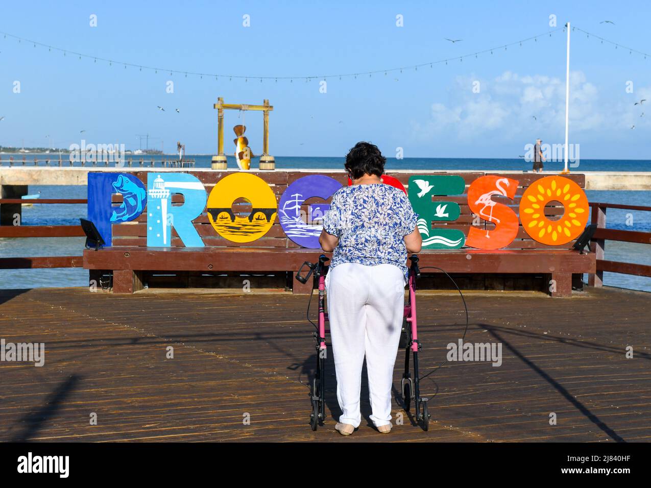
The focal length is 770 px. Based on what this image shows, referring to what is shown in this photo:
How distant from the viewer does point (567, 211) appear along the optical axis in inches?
424

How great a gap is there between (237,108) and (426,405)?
1127 inches

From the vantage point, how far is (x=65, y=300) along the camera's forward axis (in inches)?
376

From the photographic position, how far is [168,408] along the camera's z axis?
5271mm

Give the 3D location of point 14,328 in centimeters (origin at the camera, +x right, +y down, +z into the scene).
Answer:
(-316, 87, 785)

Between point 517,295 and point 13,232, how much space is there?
7011 millimetres

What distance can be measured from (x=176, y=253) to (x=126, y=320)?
1735 millimetres

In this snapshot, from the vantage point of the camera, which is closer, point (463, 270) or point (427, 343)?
point (427, 343)

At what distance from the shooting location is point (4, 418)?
4.96 metres

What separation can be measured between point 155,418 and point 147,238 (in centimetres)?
579

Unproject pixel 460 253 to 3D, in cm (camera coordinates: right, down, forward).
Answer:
(179, 12, 1021)

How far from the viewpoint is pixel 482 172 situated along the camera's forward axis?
11.3 meters

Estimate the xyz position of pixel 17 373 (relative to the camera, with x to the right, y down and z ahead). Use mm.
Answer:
(-2449, 1034, 6135)

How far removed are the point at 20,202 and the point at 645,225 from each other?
42.3 meters

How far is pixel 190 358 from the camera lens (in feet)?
22.1

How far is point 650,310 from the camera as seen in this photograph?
940 cm

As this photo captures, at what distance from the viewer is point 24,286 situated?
60.7 feet

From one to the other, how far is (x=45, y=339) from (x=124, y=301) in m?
2.20

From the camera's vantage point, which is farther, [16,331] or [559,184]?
[559,184]
